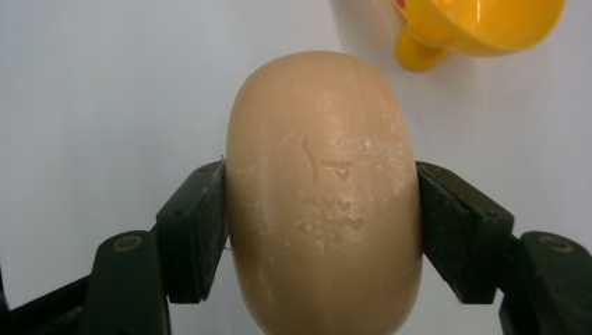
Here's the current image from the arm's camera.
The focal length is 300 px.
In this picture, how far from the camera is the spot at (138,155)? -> Relative to the camera, the spot at (138,155) sits at a depth of 17.0cm.
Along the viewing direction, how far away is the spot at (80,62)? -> The spot at (80,62) sits 17.6cm from the camera.
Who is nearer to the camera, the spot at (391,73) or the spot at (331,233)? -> In this photo, of the spot at (391,73) and the spot at (331,233), the one closer to the camera is the spot at (331,233).
